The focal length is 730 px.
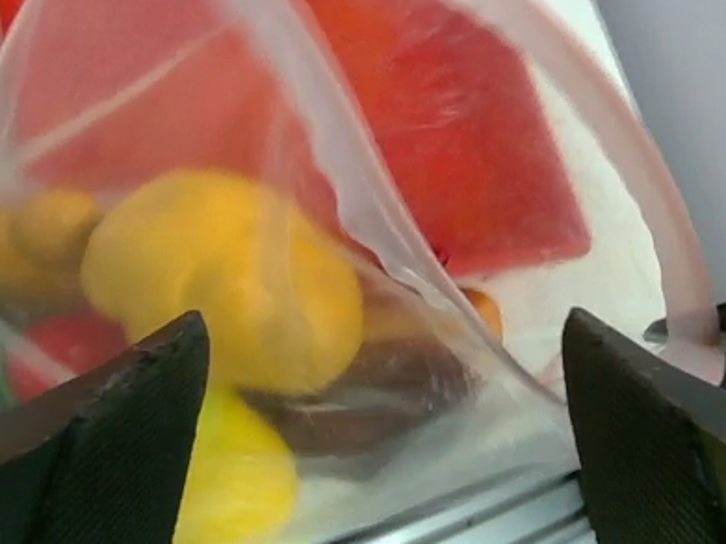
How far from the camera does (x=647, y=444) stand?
102mm

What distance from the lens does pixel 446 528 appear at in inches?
20.57

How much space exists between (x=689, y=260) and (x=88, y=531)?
183 mm

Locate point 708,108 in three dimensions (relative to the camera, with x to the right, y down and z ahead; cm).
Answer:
(44.6, -21.1, 90.1)

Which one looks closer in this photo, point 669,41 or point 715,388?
point 715,388

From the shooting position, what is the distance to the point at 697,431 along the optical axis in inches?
3.35

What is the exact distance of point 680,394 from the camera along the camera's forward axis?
9.7 centimetres

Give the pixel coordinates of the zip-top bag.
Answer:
[257,65]

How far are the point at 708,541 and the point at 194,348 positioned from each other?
9.3 cm

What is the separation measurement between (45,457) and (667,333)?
7.38 inches

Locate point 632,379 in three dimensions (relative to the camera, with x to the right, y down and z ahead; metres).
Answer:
(0.040, 0.016, 0.107)

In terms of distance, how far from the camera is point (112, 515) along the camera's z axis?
0.10 m

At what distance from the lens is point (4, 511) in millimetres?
73

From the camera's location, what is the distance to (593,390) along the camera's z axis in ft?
0.42

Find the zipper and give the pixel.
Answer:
(617, 149)

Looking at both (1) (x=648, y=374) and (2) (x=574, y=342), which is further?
(2) (x=574, y=342)

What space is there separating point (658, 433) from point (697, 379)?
0.01 metres

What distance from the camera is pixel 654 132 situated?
3.151ft
